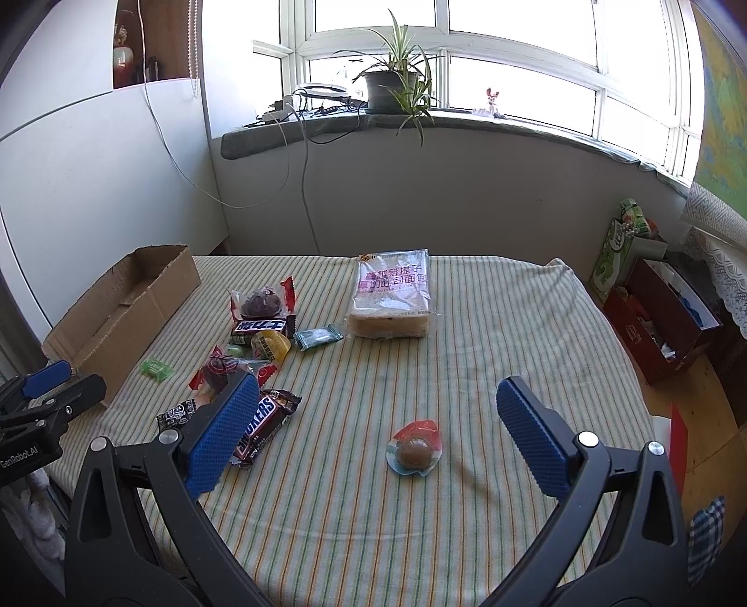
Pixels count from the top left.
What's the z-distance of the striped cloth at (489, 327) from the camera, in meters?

Close to 0.296 meters.

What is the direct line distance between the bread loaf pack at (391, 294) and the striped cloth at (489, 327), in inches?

About 4.5 inches, straight-line.

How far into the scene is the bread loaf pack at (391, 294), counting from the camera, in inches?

11.5 inches from the camera.

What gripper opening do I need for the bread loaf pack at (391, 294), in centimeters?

Maybe 7.8 centimeters.

